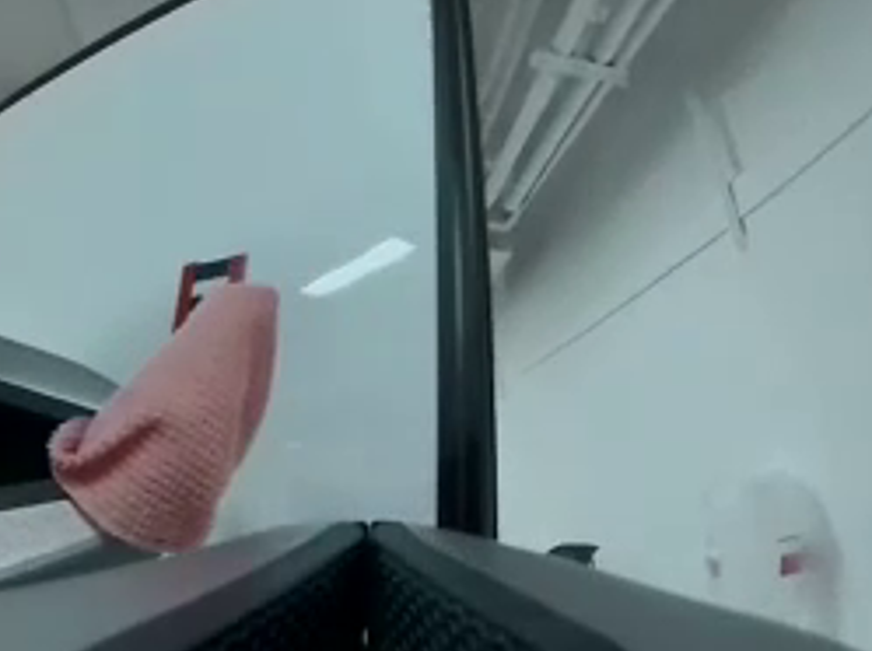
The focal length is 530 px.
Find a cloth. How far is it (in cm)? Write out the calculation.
Position in the image: (176, 414)
Edge pixels: (89, 524), (279, 348)
Span in pixels = sqrt((279 - 89)**2 + (524 - 348)**2) = 259 px
True span ~ 7.0 cm
Distance from the camera = focal length * true span / span in pixels = 530 * 7.0 / 259 = 14.3 cm
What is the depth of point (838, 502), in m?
0.979
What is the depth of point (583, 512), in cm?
229.0
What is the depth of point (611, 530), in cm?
202.6
